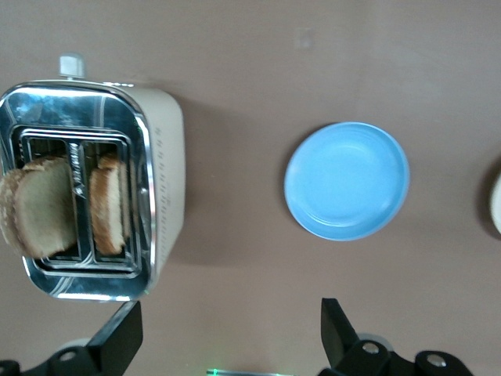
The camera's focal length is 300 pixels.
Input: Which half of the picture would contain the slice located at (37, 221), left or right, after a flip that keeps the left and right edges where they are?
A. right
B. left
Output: B
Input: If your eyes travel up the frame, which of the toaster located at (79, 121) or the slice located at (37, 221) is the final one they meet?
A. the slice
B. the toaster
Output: B
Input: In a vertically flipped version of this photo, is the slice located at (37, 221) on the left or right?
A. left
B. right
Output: A
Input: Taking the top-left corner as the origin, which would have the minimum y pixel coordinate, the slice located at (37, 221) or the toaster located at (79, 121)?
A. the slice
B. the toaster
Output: B
